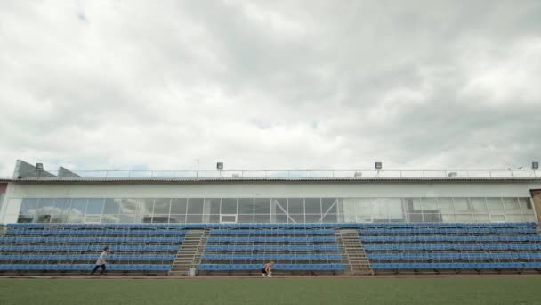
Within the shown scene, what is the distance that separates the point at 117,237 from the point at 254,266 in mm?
10313

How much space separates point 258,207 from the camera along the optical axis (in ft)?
81.1

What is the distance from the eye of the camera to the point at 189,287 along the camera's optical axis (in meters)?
11.0

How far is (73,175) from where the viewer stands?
87.1ft

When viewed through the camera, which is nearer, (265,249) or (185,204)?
(265,249)

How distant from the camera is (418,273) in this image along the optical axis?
18203mm

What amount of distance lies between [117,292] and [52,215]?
19.8 meters

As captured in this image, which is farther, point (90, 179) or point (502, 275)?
point (90, 179)

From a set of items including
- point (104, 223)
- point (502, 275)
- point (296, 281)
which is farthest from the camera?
point (104, 223)

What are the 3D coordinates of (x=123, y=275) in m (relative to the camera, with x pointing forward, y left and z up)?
(17.69, 8.39, -6.97)

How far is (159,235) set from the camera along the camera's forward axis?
71.9ft

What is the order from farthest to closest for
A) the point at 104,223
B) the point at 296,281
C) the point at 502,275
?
the point at 104,223, the point at 502,275, the point at 296,281

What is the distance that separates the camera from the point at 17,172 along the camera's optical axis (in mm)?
24844

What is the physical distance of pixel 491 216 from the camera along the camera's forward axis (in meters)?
24.5

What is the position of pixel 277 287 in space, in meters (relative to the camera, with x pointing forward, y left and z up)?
(10.82, -0.23, -4.70)

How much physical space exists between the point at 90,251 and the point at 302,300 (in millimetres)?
17794

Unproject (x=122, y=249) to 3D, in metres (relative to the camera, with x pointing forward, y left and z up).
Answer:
(19.83, 9.46, -6.17)

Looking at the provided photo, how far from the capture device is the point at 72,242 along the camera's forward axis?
69.0 ft

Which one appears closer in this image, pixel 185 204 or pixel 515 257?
pixel 515 257

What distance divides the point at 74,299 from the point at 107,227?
16.4 meters

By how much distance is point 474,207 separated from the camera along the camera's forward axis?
972 inches

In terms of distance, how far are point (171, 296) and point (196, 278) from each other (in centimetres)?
772

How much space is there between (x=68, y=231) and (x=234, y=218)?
12.0 m
